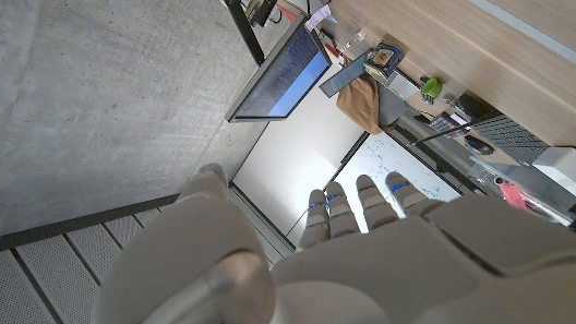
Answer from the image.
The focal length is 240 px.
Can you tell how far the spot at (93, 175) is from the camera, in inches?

roughly 52.0 in

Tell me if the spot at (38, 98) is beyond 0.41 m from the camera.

yes

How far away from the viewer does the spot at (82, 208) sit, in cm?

roughly 140.5 cm

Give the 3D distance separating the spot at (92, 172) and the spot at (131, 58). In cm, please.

roughly 62.9 cm

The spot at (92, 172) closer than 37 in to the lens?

no

